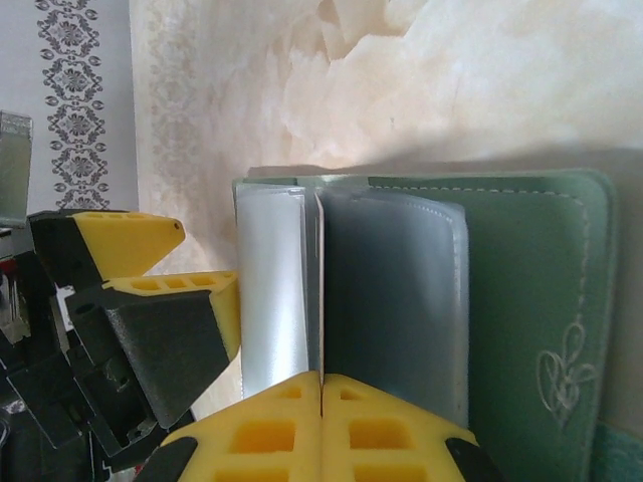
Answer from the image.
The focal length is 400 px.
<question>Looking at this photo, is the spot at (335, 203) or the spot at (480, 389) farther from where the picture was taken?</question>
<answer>the spot at (335, 203)</answer>
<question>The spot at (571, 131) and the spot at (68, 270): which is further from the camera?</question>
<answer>the spot at (68, 270)</answer>
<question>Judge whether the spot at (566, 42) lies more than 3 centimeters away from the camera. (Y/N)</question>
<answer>Y</answer>
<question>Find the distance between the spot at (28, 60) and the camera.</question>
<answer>51.9 centimeters</answer>
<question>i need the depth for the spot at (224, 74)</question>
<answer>21.4 centimeters</answer>
